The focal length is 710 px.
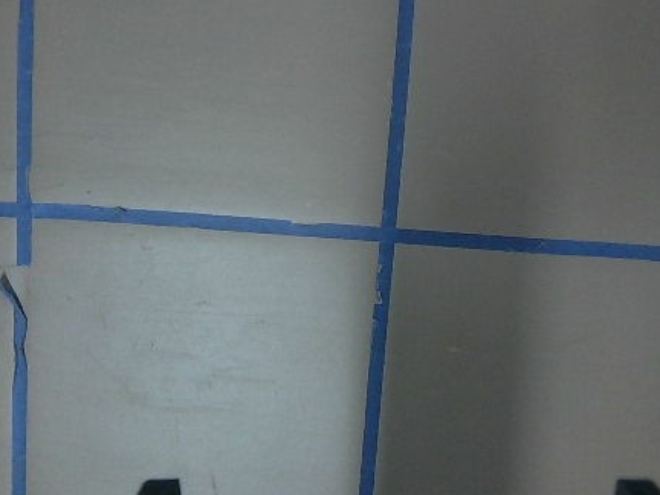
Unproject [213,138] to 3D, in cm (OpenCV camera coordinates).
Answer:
(-7.6, -7.1, 45.8)

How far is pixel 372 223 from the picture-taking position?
18.22 inches

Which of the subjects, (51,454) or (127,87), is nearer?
(127,87)

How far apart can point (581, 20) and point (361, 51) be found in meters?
0.14

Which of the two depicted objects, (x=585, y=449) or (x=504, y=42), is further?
(x=585, y=449)

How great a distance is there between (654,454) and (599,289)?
0.12m

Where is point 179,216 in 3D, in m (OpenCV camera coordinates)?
(-0.099, -0.021, 0.466)

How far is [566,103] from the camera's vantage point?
0.45m

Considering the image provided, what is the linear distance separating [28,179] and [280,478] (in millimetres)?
263

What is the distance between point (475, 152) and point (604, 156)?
3.25 inches

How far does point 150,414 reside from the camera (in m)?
0.49

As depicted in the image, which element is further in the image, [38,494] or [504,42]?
[38,494]

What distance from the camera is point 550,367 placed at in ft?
1.55

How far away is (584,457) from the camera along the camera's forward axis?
48.1 cm

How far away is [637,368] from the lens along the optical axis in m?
0.47

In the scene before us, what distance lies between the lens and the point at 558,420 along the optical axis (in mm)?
478

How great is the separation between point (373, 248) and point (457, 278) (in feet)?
0.19

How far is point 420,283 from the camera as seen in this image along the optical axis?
46.8 centimetres

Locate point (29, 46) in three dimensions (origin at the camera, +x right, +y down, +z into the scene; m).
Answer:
(-0.193, -0.129, 0.455)

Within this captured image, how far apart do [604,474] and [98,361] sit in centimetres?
35.3

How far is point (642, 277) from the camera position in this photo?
46.2 centimetres
